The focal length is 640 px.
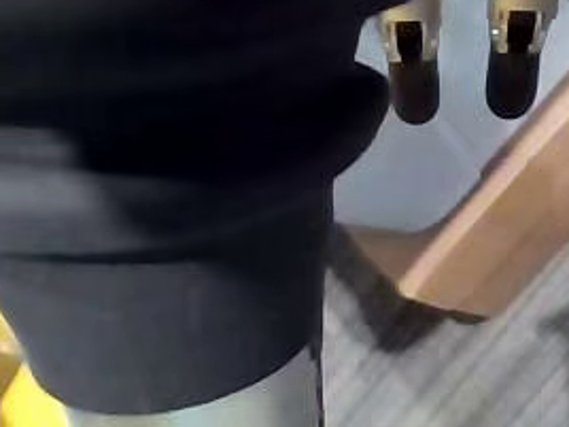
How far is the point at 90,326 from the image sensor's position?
0.065m

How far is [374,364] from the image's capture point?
2.291ft

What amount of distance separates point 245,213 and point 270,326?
15 millimetres

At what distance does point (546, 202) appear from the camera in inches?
19.31

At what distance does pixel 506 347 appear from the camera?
0.607m

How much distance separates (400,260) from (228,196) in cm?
42.7

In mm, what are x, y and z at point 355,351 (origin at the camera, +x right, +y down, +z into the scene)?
(77, 154, 718)

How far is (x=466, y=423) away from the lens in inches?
24.37

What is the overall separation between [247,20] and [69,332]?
34mm

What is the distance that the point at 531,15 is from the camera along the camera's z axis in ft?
0.463

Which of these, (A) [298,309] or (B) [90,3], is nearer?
(B) [90,3]

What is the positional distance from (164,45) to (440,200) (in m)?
0.401

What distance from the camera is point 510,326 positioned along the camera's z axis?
60.8cm

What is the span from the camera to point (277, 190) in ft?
0.195

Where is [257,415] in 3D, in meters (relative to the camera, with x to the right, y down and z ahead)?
(-0.003, 0.022, 0.071)

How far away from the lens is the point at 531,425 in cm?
57.6

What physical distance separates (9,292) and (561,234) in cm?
56.8

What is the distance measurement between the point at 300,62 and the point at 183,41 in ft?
0.034

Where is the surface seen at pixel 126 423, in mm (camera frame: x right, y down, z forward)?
(-16, 21, 69)
